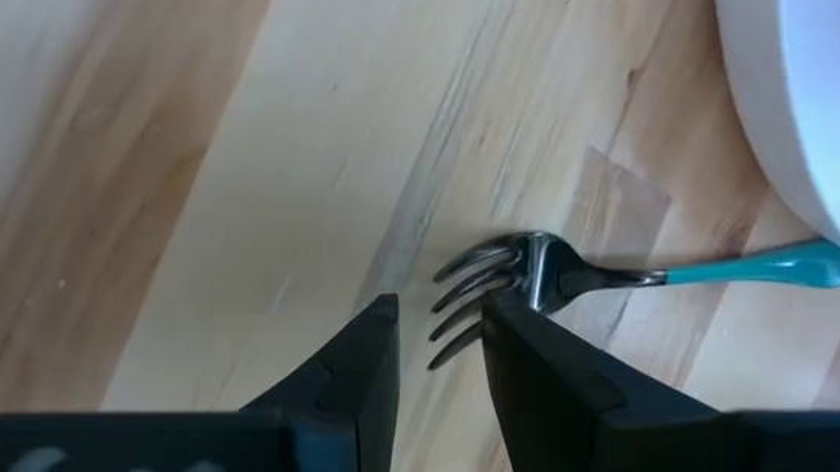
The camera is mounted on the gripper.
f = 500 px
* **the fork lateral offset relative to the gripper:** Right 1.2 inches
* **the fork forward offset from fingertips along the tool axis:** 1.1 inches
